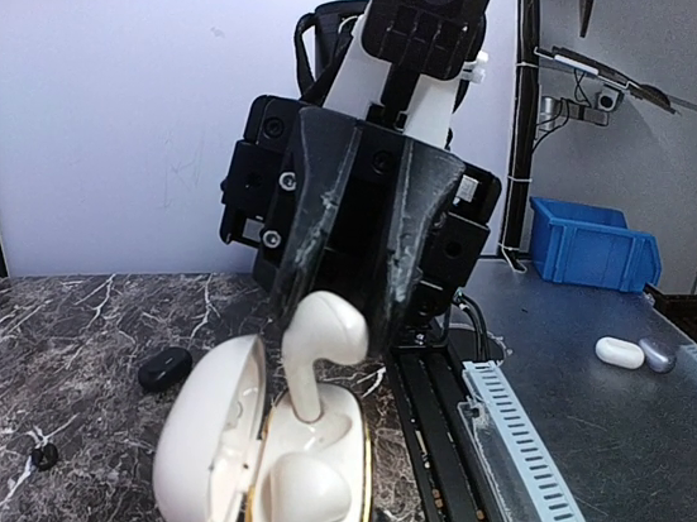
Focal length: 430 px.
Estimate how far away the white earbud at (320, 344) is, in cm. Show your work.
Physical size ~ 2.3 cm
Opposite edges: (288, 388), (351, 304)
Apparent size = sqrt((351 - 288)**2 + (388 - 304)**2) = 105 px
Depth = focal length * physical size / apparent size = 430 * 2.3 / 105 = 9.4 cm
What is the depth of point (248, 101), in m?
0.645
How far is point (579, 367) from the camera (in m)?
0.431
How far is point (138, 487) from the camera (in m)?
0.306
